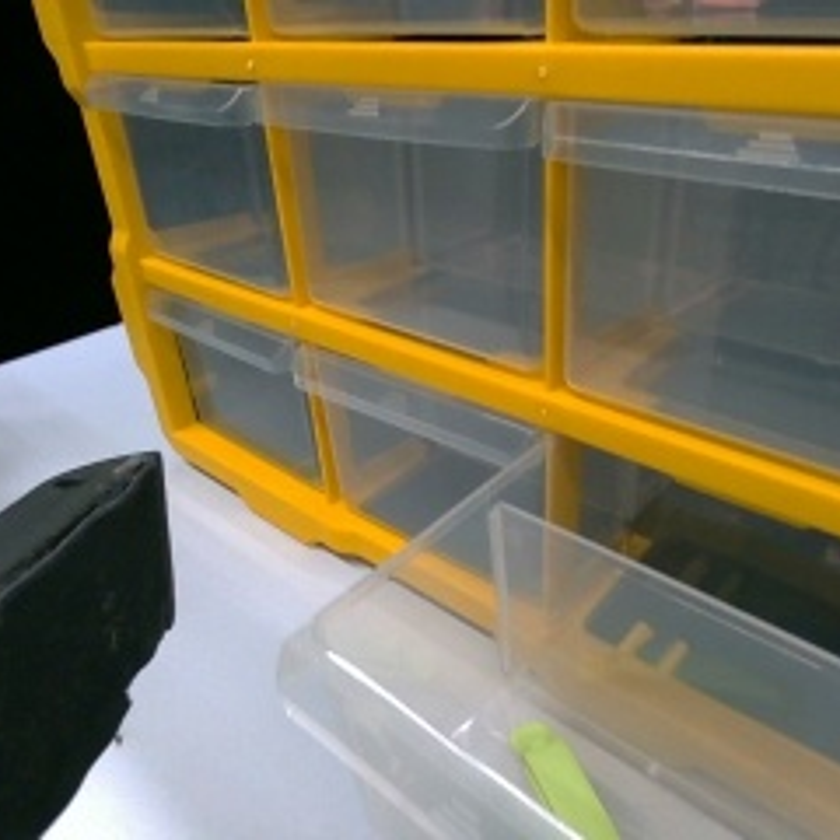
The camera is 9 in above the table.
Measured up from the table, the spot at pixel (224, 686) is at 0 in.
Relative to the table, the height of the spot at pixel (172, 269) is 5 in.
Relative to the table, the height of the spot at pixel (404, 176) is 7 in.
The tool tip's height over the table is 7 in.
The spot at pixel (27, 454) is 0 in above the table.
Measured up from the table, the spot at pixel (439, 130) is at 8 in.
